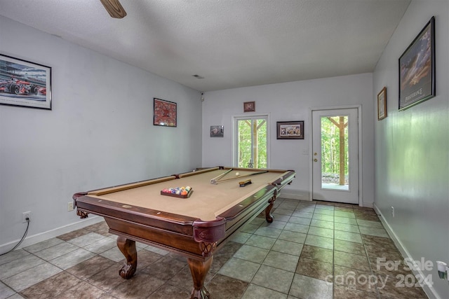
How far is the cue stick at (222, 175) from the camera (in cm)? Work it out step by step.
Opposite edges: (210, 182), (232, 169)
True span ≈ 31.9 cm
Span in pixels = √((232 − 210)² + (182 − 169)²) = 26 px
Focal length ≈ 210 px
Distance = focal length × true span ÷ span in pixels = 210 × 31.9 ÷ 26 = 257.7 cm
